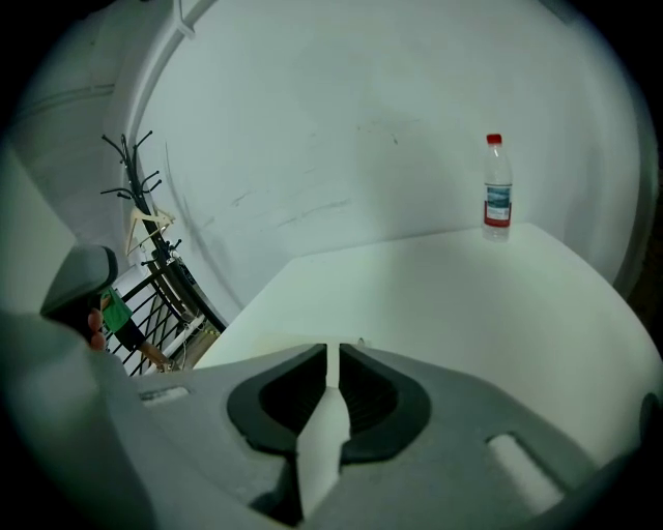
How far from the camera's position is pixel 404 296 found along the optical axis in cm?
26.8

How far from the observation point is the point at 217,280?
949 millimetres

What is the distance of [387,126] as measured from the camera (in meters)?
0.305

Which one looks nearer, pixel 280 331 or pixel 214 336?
pixel 280 331

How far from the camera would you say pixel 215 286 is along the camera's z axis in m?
1.005

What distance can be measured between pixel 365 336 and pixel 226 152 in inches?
29.40

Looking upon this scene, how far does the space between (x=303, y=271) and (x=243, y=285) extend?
22.73 inches

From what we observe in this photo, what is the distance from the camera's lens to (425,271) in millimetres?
297

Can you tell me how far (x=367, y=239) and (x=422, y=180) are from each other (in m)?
0.231

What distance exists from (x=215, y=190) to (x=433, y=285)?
2.796ft

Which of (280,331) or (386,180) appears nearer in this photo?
(280,331)

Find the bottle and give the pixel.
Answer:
(497, 187)

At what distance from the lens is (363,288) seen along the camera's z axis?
0.325 meters

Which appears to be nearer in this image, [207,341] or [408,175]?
[408,175]

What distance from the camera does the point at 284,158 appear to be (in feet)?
1.396

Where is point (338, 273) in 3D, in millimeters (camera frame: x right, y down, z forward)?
(16, 28, 401)

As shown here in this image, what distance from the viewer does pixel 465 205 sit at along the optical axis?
33.5 cm

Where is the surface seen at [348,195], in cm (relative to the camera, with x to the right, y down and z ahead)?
(4.8, -19.7, 43.1)
